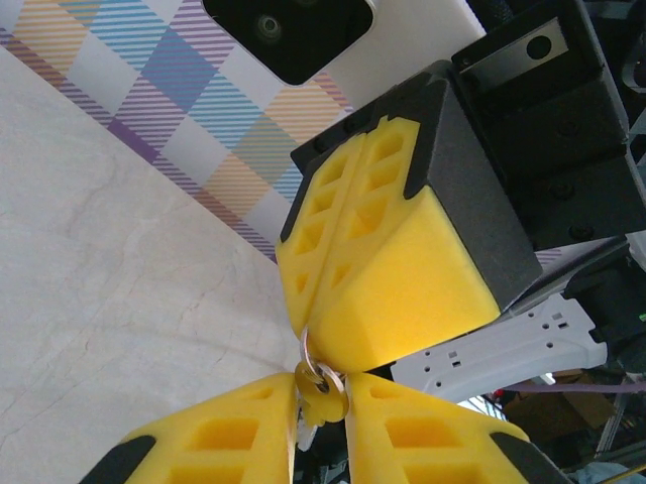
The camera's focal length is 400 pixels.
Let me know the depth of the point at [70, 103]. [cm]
56.3 cm.
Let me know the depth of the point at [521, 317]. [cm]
39.0 cm.
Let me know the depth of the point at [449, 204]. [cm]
8.0 cm.
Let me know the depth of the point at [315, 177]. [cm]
12.1 cm.
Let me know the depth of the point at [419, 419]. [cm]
7.0 cm.
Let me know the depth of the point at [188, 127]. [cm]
63.5 cm.
